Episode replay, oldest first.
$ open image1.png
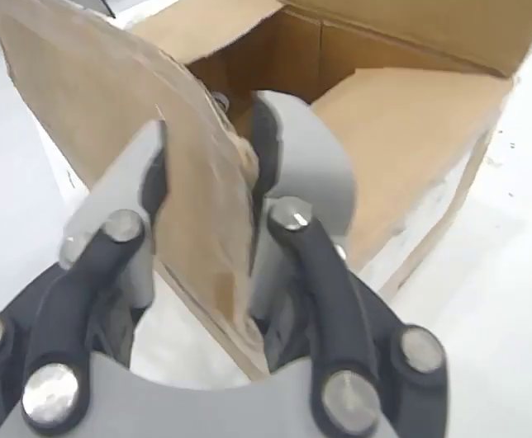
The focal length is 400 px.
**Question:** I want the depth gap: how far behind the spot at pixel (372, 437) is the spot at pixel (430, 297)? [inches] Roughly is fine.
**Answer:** Roughly 12 inches.

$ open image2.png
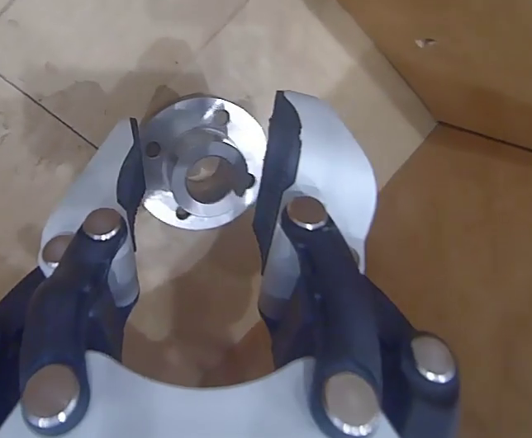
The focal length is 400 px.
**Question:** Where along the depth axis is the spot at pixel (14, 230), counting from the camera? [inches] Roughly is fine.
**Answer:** Roughly 6 inches.

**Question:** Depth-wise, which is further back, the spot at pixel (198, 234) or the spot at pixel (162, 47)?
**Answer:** The spot at pixel (198, 234).

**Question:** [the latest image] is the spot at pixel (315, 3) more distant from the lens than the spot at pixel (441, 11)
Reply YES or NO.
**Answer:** YES.

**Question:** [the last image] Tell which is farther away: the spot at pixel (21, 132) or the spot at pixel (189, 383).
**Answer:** The spot at pixel (189, 383).

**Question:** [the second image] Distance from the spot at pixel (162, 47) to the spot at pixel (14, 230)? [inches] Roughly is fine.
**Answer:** Roughly 4 inches.

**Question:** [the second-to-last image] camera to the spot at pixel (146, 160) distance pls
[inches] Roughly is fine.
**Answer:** Roughly 4 inches.

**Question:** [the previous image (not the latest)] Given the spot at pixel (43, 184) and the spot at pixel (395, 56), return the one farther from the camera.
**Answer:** The spot at pixel (43, 184).

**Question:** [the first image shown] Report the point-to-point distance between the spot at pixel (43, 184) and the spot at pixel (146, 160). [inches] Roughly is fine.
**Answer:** Roughly 53 inches.

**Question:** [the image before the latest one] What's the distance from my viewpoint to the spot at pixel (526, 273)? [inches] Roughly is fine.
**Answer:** Roughly 15 inches.

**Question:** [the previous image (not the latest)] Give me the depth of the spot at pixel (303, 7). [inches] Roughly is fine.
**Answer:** Roughly 13 inches.

